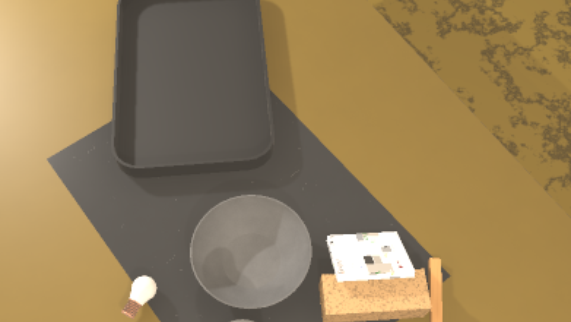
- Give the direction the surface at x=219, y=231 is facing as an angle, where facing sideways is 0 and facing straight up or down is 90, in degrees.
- 50 degrees
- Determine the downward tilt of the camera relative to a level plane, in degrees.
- 59 degrees
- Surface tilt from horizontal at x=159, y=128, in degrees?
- 0 degrees
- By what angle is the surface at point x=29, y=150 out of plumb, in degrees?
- 90 degrees
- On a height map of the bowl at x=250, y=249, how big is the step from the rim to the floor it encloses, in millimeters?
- 36 millimeters
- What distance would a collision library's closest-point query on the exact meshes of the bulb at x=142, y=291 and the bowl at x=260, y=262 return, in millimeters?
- 50 millimeters
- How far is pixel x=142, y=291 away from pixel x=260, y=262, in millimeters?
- 141 millimeters
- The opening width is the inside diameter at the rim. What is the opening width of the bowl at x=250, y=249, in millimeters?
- 135 millimeters
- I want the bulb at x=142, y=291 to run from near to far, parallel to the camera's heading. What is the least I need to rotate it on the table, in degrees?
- 23 degrees
